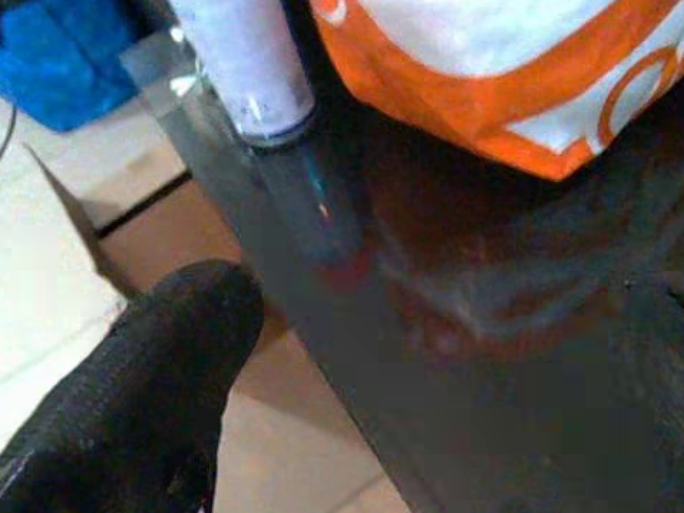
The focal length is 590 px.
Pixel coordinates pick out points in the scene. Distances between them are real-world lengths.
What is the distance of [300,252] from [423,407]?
0.391ft

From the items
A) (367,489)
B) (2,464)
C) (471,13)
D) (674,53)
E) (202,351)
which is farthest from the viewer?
(367,489)

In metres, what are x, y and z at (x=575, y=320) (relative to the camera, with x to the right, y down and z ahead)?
(0.113, 0.031, 0.276)

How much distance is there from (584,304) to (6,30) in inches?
51.89

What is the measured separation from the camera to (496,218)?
1.034 feet

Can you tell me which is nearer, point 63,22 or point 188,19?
point 188,19

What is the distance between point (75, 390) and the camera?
6.6cm

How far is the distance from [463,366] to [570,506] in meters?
0.076

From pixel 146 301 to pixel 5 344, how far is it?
3.573ft

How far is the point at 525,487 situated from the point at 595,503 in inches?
1.12

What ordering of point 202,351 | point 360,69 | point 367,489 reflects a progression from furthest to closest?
1. point 367,489
2. point 360,69
3. point 202,351

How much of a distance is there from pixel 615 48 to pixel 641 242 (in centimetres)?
9.7

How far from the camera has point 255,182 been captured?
1.261ft

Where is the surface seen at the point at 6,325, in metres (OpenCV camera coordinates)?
(-0.571, 0.118, 1.037)

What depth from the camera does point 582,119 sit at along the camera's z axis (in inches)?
11.26

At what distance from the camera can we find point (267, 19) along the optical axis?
1.074 ft

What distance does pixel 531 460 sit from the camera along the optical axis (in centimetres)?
25.0

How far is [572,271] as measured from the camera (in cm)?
28.9

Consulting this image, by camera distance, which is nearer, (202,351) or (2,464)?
(2,464)

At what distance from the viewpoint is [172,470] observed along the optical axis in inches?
2.84

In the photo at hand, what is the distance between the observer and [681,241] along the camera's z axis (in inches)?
11.02

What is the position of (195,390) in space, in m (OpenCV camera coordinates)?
(-0.019, 0.017, 0.078)

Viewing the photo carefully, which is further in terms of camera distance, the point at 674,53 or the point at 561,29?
the point at 674,53
